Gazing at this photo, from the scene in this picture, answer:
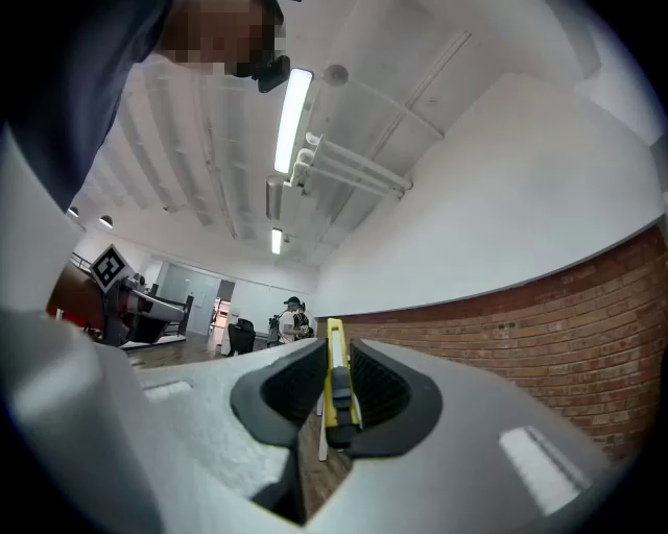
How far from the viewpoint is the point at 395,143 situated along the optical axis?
151.6 cm

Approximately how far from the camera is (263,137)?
1.779 m

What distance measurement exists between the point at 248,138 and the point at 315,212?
1700 mm

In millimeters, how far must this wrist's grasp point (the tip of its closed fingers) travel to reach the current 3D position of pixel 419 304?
1337

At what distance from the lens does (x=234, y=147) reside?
192.3 cm

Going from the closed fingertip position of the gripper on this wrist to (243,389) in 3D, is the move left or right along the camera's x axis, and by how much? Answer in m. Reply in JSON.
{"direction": "left", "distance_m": 0.028}

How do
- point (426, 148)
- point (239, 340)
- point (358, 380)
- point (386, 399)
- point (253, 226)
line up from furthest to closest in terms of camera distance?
point (253, 226) → point (239, 340) → point (426, 148) → point (358, 380) → point (386, 399)

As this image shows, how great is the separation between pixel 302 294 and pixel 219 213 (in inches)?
127.15

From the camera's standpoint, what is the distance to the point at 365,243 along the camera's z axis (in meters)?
2.461

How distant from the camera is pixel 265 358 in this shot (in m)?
0.073

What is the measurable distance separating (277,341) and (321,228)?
7.687 feet

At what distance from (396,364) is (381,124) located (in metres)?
2.172

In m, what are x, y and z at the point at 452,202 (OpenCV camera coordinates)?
(0.945, -0.483, 1.075)

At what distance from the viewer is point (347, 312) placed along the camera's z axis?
8.153 feet

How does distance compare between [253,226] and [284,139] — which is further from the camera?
[253,226]

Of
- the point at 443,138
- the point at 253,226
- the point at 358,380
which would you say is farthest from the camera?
the point at 253,226

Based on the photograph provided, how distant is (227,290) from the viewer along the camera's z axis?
405.2 cm

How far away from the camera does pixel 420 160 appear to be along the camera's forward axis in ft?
5.109

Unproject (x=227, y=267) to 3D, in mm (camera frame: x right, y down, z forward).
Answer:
(-3243, 161, 4146)

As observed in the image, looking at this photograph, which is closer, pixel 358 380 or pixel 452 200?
pixel 358 380

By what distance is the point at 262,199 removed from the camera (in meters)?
2.919

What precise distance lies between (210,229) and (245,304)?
2.674m

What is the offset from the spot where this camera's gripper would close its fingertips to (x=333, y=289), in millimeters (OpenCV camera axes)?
(-56, 542, 3292)

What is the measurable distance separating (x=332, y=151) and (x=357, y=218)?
1368 millimetres

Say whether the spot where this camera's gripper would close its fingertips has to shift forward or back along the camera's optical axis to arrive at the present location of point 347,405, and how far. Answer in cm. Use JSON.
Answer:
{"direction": "back", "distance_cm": 3.2}

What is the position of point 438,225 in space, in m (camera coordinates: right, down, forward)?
(0.867, -0.308, 1.185)

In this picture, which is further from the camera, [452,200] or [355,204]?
[355,204]
